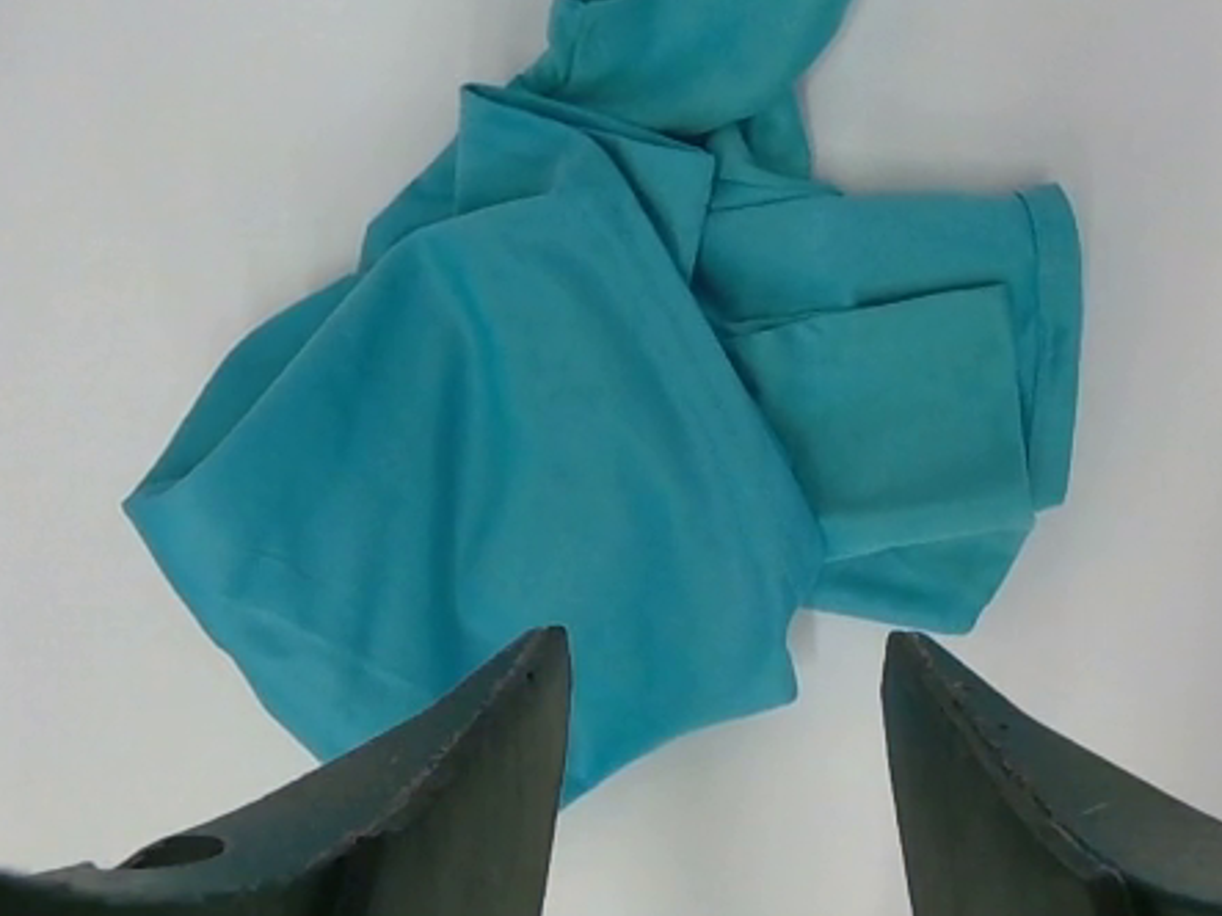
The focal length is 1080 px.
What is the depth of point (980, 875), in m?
0.09
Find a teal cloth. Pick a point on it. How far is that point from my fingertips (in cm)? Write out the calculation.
Where the fingertips would meet: pixel (723, 646), depth ≈ 14.9 cm
Teal cloth: pixel (638, 390), depth ≈ 34.0 cm
Ahead = object depth - fingertip depth = 34.0 - 14.9 = 19.1 cm
Right of the fingertips ≈ -2.8 cm
Down from the fingertips ≈ -5.9 cm
Total distance = √(ahead² + right² + down²) = √(19.1² + (-2.8)² + (-5.9)²) = 20.2 cm
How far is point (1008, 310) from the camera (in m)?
0.34
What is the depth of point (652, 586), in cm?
35.2
